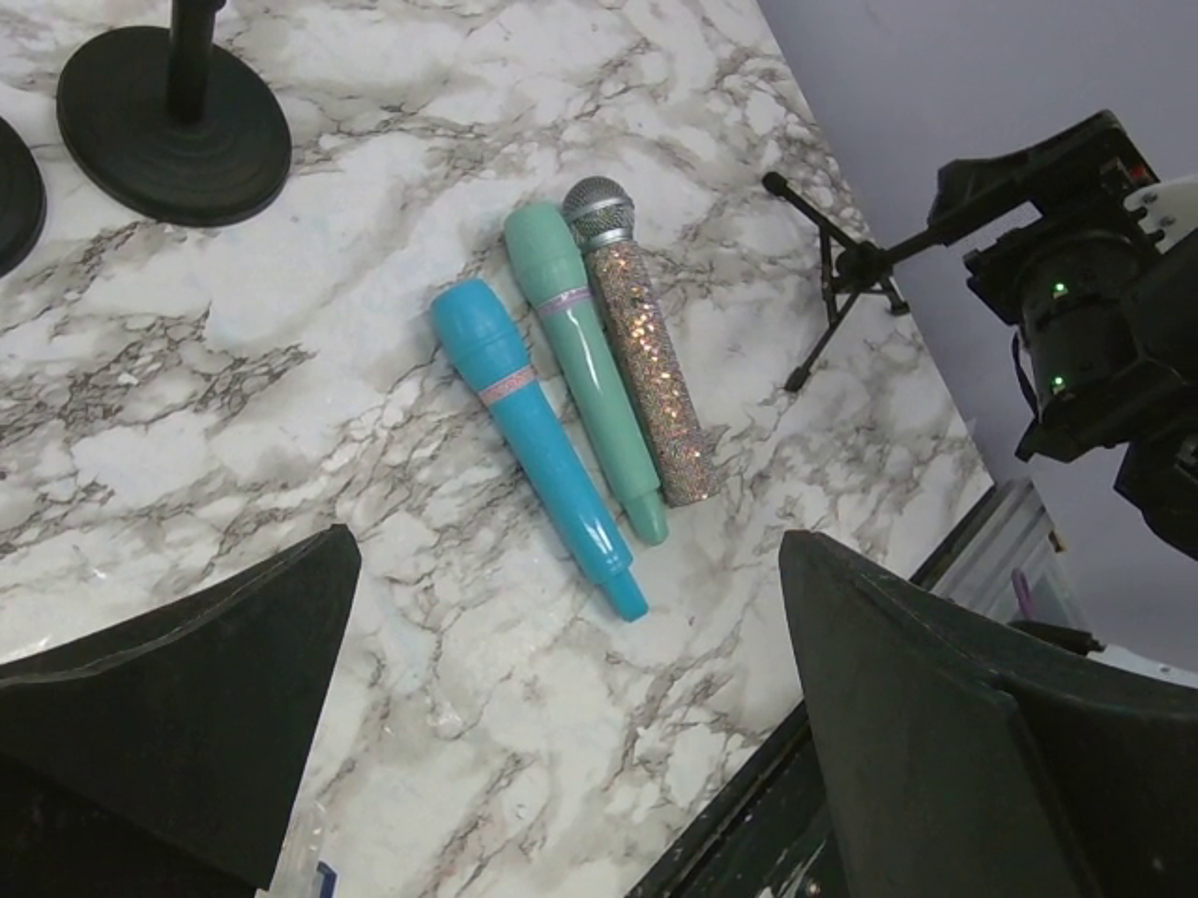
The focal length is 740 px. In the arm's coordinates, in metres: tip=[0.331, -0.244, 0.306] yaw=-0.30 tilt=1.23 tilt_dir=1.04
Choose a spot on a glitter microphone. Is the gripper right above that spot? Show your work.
Glitter microphone: at (596, 210)
Spot straight below the gripper: (300, 626)
Gap right in the picture ~ 0.146 m
Gap up in the picture ~ 0.272 m
Picture right, in the arm's axes = (cos(yaw), sin(yaw)) = (cos(-0.30), sin(-0.30)) = (0.955, -0.296)
Picture up, in the arm's axes = (-sin(yaw), cos(yaw)) = (0.296, 0.955)
Move = gap right * picture right + gap up * picture up = 0.146 * (0.955, -0.296) + 0.272 * (0.296, 0.955) = (0.220, 0.217) m
Goal = tip + move = (0.331, -0.244) + (0.220, 0.217) = (0.551, -0.027) m
Length of the move = sqrt(0.220**2 + 0.217**2) = 0.309 m
Lined up (within 0.02 m)? 0.309 >= 0.02, so no
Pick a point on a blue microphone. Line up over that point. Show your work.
Blue microphone: at (472, 322)
Spot straight below the gripper: (300, 626)
Gap right in the picture ~ 0.067 m
Gap up in the picture ~ 0.172 m
Picture right, in the arm's axes = (cos(yaw), sin(yaw)) = (cos(-0.30), sin(-0.30)) = (0.955, -0.296)
Picture up, in the arm's axes = (-sin(yaw), cos(yaw)) = (0.296, 0.955)
Move = gap right * picture right + gap up * picture up = 0.067 * (0.955, -0.296) + 0.172 * (0.296, 0.955) = (0.115, 0.144) m
Goal = tip + move = (0.331, -0.244) + (0.115, 0.144) = (0.446, -0.100) m
Length of the move = sqrt(0.115**2 + 0.144**2) = 0.184 m
Already lined up (within 0.02 m)? 0.184 >= 0.02, so no
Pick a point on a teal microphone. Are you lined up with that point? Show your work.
Teal microphone: at (543, 251)
Spot straight below the gripper: (300, 626)
Gap right in the picture ~ 0.112 m
Gap up in the picture ~ 0.233 m
Picture right, in the arm's axes = (cos(yaw), sin(yaw)) = (cos(-0.30), sin(-0.30)) = (0.955, -0.296)
Picture up, in the arm's axes = (-sin(yaw), cos(yaw)) = (0.296, 0.955)
Move = gap right * picture right + gap up * picture up = 0.112 * (0.955, -0.296) + 0.233 * (0.296, 0.955) = (0.176, 0.189) m
Goal = tip + move = (0.331, -0.244) + (0.176, 0.189) = (0.507, -0.055) m
Length of the move = sqrt(0.176**2 + 0.189**2) = 0.258 m
Lined up (within 0.02 m)? 0.258 >= 0.02, so no
